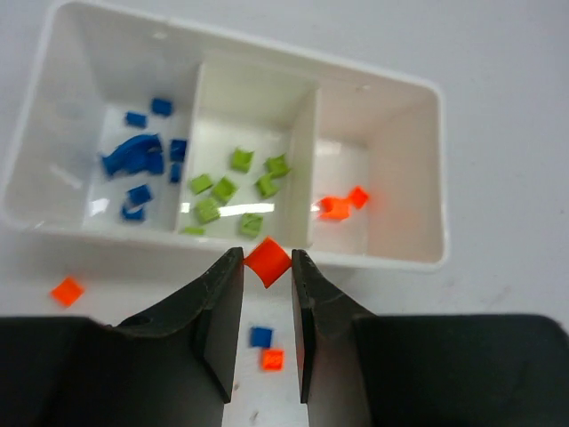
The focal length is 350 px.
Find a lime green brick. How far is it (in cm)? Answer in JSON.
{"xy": [200, 182], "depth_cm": 28.0}
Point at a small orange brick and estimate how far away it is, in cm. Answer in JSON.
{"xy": [68, 293], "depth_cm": 24.8}
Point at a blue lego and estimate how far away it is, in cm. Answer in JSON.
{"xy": [261, 335], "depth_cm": 27.5}
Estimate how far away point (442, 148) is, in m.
0.246
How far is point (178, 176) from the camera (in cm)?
27.9
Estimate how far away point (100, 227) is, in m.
0.265
